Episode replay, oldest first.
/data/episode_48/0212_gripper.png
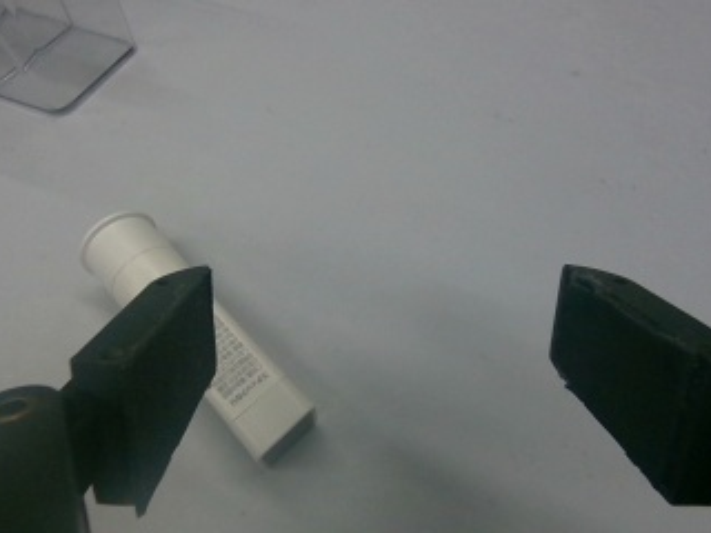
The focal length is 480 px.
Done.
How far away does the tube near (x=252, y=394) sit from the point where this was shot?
0.128 m

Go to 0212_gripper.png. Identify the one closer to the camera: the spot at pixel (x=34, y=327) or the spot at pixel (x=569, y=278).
The spot at pixel (x=569, y=278)

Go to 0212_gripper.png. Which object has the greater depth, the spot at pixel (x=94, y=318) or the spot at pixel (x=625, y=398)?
The spot at pixel (x=94, y=318)

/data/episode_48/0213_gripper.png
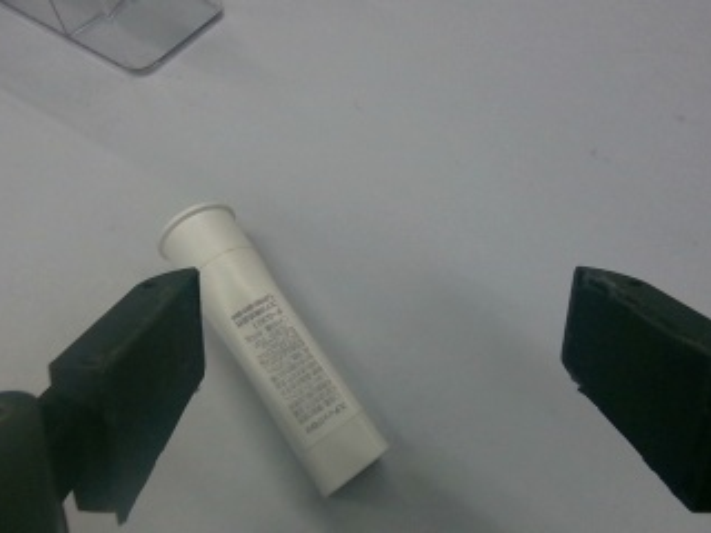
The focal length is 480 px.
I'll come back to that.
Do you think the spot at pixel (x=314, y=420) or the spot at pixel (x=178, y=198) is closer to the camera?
The spot at pixel (x=314, y=420)

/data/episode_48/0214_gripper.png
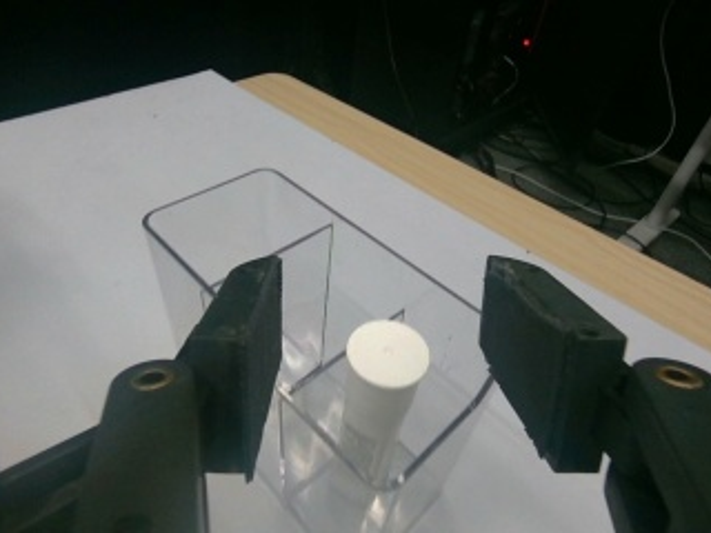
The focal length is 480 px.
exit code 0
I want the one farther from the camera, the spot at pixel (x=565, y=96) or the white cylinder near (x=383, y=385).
The spot at pixel (x=565, y=96)

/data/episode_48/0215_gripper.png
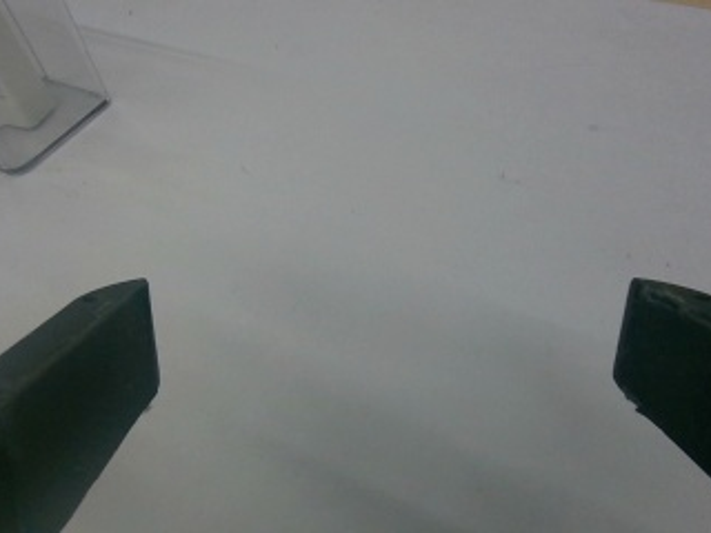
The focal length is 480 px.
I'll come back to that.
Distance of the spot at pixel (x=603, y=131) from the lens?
0.201 m

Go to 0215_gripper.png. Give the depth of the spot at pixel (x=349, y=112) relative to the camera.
0.212 m

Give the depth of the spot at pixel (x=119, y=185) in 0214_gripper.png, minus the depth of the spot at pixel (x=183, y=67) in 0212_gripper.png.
0.128 m

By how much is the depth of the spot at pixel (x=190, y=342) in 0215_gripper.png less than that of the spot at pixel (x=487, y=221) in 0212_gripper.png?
0.038 m

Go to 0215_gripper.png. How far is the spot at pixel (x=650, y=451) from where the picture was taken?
0.126 m

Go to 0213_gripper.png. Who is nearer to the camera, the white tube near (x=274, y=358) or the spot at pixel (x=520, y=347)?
The white tube near (x=274, y=358)

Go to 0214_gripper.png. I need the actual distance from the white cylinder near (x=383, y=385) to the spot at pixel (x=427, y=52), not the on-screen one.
1.410 m

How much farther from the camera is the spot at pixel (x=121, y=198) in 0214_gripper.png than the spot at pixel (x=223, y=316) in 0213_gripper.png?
0.216 m

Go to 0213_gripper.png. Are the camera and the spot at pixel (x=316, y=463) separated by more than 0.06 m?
Yes

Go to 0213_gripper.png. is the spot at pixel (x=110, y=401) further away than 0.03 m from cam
Yes

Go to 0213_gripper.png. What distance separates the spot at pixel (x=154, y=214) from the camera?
0.170 m

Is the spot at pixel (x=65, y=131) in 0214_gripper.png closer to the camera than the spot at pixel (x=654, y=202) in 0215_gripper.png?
No

